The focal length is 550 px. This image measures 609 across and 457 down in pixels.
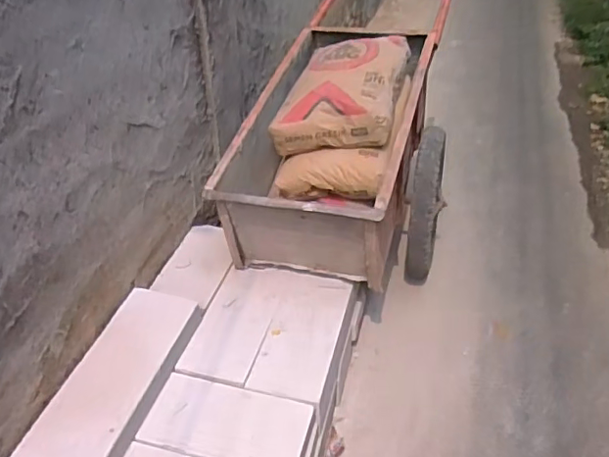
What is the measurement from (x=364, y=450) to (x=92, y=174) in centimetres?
102.6

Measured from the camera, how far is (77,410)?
124.7cm

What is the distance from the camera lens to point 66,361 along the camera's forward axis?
1.317m

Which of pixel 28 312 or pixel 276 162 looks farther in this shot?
pixel 276 162

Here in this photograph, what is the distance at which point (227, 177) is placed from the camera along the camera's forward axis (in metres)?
1.577

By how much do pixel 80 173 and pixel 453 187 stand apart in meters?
1.628

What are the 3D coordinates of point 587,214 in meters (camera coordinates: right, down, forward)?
(1.162, -0.058, 2.271)

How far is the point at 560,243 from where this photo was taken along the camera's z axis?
2160 millimetres

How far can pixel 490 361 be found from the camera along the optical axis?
176.8cm

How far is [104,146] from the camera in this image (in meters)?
1.317

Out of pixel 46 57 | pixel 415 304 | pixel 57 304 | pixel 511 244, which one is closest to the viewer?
pixel 46 57

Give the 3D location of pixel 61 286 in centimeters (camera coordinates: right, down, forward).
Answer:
(-55.1, 13.2, 125.5)

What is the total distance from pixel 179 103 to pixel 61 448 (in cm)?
96.2

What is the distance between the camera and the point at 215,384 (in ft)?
4.560

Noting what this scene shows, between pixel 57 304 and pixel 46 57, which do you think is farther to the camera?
pixel 57 304

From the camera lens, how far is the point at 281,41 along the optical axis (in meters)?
2.365

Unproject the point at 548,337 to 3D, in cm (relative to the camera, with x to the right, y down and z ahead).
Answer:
(79.1, 35.3, 179.3)

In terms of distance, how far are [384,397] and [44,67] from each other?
4.134 ft

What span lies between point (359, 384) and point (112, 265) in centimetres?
81.7

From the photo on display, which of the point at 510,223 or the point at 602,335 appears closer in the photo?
the point at 602,335

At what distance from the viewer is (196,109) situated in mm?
1736

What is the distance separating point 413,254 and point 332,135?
0.490 meters

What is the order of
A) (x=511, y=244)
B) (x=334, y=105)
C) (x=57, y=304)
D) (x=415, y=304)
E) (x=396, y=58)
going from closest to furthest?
(x=57, y=304) → (x=334, y=105) → (x=396, y=58) → (x=415, y=304) → (x=511, y=244)
